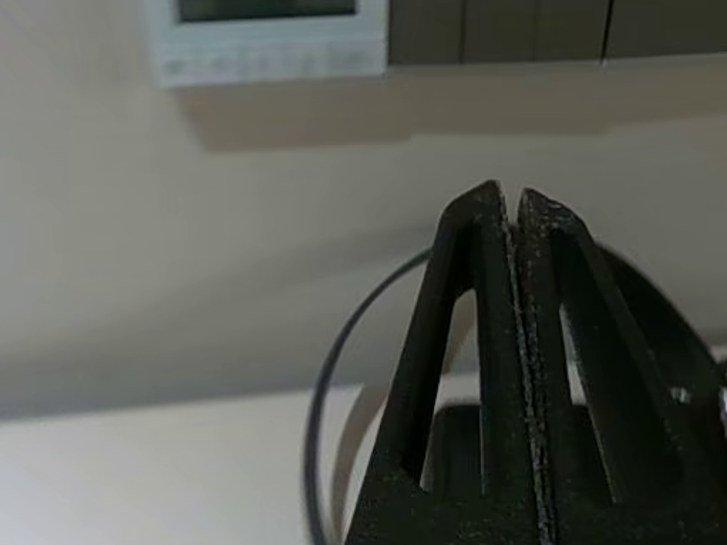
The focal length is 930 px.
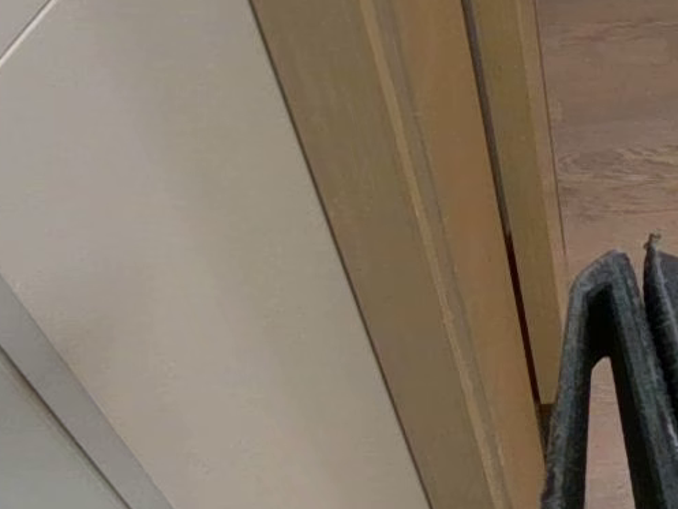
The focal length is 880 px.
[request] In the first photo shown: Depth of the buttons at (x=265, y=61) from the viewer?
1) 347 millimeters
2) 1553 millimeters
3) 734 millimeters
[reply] 1
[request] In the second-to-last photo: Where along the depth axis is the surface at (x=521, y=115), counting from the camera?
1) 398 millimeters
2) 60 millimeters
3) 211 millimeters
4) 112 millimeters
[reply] 1
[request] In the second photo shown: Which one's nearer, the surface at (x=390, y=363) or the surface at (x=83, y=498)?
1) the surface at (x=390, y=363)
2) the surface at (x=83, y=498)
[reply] 2
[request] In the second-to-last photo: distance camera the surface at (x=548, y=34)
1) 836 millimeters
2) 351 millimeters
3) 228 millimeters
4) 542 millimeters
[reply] 2
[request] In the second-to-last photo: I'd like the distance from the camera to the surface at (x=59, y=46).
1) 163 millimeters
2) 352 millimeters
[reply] 2
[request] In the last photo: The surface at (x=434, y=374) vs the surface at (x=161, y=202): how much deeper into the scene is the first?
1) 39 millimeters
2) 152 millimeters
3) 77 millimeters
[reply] 2
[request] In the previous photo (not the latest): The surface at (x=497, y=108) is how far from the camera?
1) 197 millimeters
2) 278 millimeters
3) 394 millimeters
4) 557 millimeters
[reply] 3
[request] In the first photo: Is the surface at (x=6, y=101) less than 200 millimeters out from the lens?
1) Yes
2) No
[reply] 2
